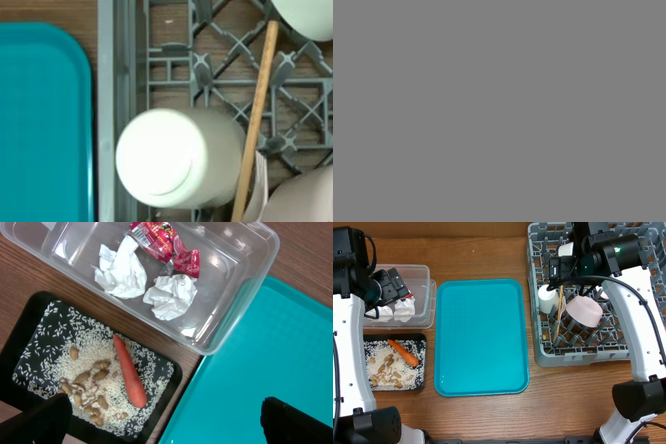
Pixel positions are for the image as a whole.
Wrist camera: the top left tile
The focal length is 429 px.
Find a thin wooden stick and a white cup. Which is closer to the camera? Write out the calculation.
Thin wooden stick: pixel (244, 180), depth ~ 28.8 cm
White cup: pixel (179, 159), depth ~ 23.8 cm
Compare the depths: 23.8 < 28.8
Closer: white cup
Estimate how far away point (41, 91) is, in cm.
35.4
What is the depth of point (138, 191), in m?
0.244
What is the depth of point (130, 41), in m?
0.289
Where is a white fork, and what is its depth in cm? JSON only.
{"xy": [251, 213], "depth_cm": 29.2}
